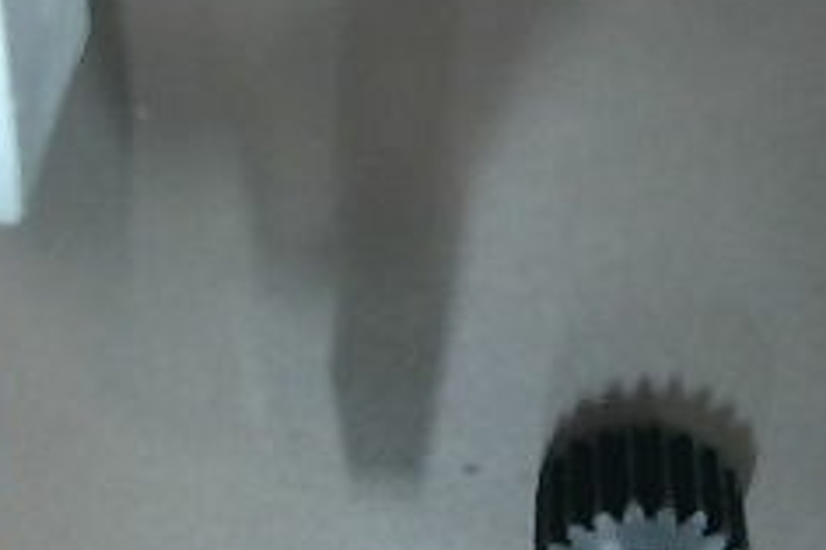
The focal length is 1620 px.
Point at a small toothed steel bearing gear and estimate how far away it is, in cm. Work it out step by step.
Position in the image: (645, 537)
Edges: (537, 539), (747, 539)
Size in the image = 747 - 537 = 210 px
Actual size ≈ 2.0 cm
Depth = focal length × actual size / size in the image = 1620 × 2.0 / 210 = 15.4 cm
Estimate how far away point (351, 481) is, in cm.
16.8
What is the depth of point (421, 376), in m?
0.16
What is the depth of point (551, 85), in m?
0.14
